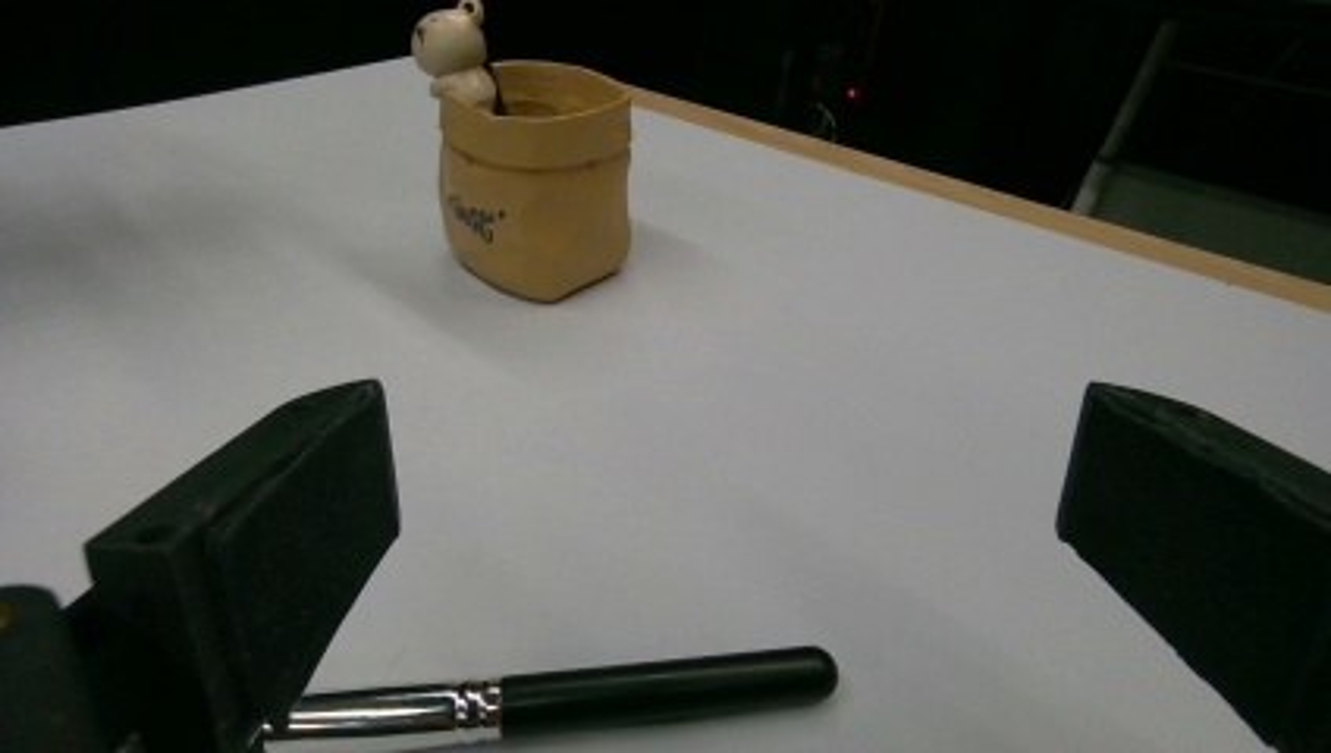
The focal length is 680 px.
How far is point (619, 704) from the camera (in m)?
0.142
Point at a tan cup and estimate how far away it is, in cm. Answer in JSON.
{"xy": [535, 164], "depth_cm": 24.9}
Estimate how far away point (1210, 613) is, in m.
0.070
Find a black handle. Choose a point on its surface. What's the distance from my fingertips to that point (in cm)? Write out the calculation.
Where the fingertips would meet: pixel (717, 416), depth ≈ 11.2 cm
Black handle: pixel (714, 685), depth ≈ 14.5 cm
Ahead = object depth - fingertip depth = 14.5 - 11.2 = 3.3 cm
Right of the fingertips ≈ 0.2 cm
Down from the fingertips ≈ 6.0 cm
Distance = √(ahead² + right² + down²) = √(3.3² + 0.2² + 6.0²) = 6.9 cm
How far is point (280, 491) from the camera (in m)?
0.064
